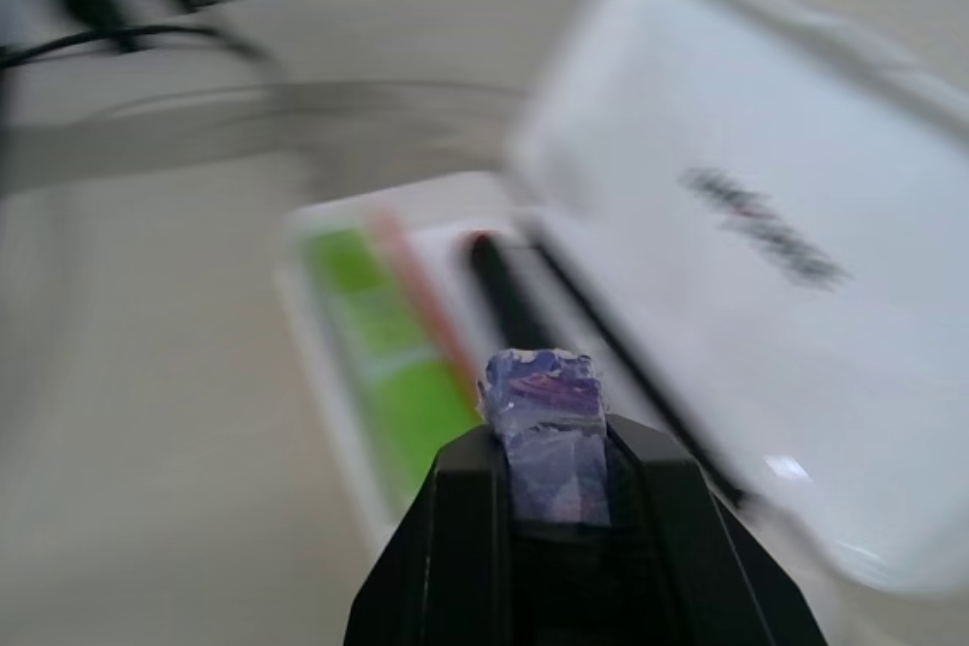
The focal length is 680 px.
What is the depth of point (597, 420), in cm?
8.6
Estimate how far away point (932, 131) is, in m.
0.166
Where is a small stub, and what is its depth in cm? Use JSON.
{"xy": [545, 428], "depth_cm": 8.5}
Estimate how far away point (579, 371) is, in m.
0.093
